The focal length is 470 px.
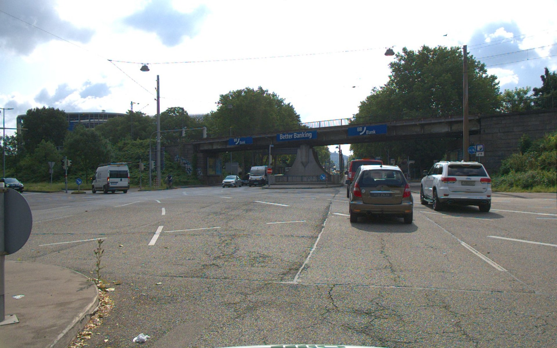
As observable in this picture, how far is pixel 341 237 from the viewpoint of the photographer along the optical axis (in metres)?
11.2

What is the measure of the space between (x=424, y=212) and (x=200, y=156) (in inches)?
2358

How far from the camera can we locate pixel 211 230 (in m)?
12.7

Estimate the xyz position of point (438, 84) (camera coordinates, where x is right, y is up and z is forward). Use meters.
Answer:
(26.20, 13.96, 78.80)

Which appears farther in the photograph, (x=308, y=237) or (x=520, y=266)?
(x=308, y=237)

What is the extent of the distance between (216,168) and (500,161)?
49239 millimetres

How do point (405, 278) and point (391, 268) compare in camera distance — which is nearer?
point (405, 278)

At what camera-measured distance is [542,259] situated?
28.7 feet

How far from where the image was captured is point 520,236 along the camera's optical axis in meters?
11.5

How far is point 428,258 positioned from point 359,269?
1.74m

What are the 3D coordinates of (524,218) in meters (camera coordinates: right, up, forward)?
(7.96, -1.49, 15.44)

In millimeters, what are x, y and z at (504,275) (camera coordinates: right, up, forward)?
(3496, -1564, 7401)

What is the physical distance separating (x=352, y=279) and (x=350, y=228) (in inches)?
222

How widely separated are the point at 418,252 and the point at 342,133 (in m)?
47.3

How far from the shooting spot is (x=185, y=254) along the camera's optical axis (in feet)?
30.4

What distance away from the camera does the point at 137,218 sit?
51.5 feet

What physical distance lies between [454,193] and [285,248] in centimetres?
917

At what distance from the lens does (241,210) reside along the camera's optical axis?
17566mm

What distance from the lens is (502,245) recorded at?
10245mm

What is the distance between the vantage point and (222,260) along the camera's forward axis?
8686 mm

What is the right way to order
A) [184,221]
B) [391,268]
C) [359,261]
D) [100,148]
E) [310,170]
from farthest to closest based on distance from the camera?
1. [100,148]
2. [310,170]
3. [184,221]
4. [359,261]
5. [391,268]

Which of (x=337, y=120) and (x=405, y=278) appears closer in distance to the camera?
(x=405, y=278)

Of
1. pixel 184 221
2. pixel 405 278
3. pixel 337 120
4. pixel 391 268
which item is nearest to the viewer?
pixel 405 278
